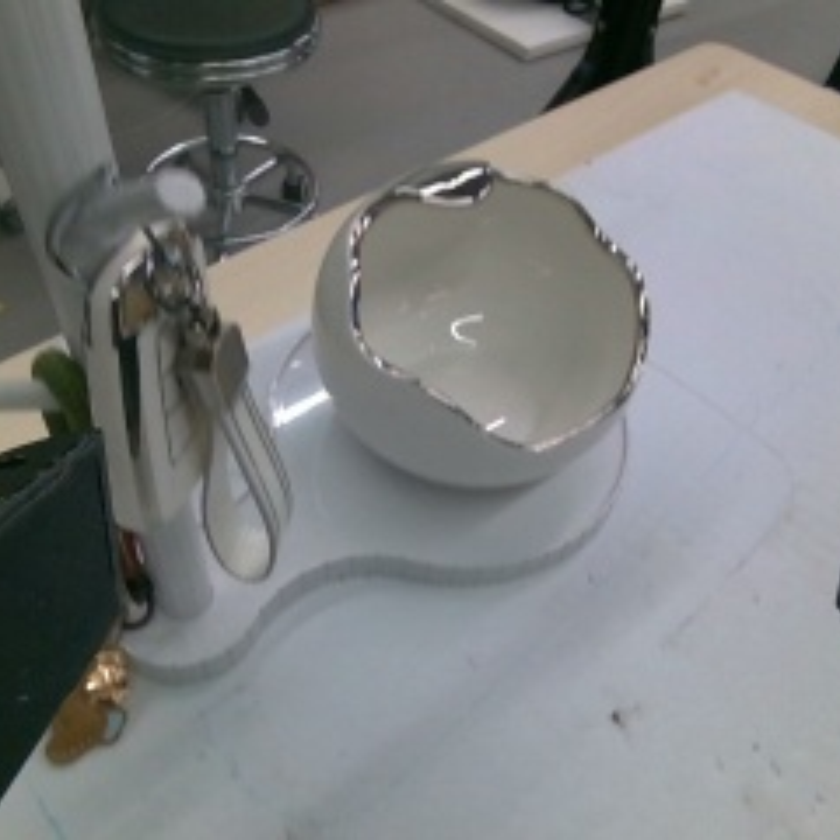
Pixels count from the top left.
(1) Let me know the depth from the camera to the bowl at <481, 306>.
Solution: 353 mm
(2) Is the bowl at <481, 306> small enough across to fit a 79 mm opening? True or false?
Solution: false
